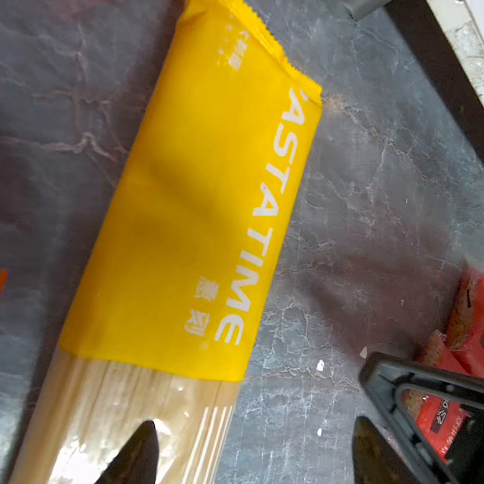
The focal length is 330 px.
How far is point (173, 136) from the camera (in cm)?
13.2
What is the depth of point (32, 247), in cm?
12.3
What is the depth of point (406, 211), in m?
0.276
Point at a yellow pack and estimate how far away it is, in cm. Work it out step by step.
Position in the image: (168, 304)
Edge pixels: (148, 367), (266, 29)
Apparent span = √((266 − 148)² + (367 − 29)²) = 358 px
True span ≈ 14.7 cm
Depth = focal length × true span / apparent span = 330 × 14.7 / 358 = 13.6 cm
